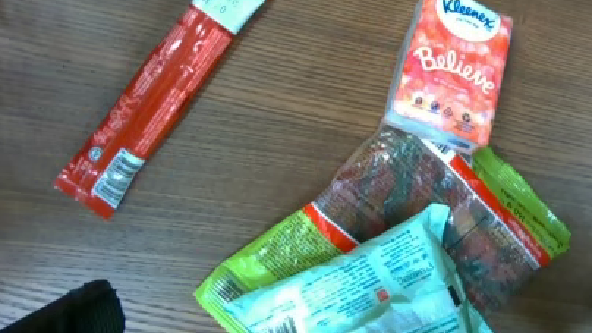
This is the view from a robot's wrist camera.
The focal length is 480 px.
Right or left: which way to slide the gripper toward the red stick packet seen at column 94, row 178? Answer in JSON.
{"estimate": "left"}
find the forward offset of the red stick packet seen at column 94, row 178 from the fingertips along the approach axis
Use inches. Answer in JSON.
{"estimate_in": 5.7}
